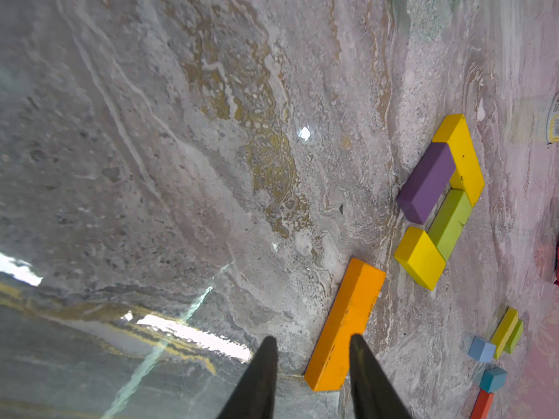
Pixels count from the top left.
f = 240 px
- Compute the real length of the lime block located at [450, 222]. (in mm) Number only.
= 59
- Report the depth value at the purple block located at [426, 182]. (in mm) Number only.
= 189
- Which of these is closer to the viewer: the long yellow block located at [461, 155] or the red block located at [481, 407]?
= long yellow block
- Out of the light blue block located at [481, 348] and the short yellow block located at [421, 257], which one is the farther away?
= light blue block
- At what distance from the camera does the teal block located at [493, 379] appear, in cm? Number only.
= 42.4
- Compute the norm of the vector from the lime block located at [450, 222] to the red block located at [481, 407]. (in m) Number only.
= 0.419
